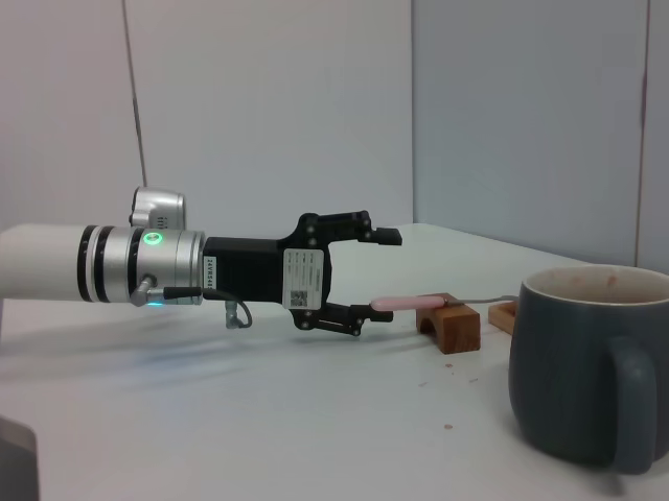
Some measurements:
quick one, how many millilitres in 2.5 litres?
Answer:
2500 ml
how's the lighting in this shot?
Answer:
Fairly bright and even
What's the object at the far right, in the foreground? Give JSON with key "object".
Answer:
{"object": "mug"}
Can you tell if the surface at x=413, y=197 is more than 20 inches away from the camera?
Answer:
yes
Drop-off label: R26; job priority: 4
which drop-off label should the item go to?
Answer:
It should go to R26.
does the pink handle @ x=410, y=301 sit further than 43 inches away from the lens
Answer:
no
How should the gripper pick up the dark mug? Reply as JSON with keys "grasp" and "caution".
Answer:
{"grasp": "close on the handle or around the body", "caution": "keep it upright in case there is liquid inside"}
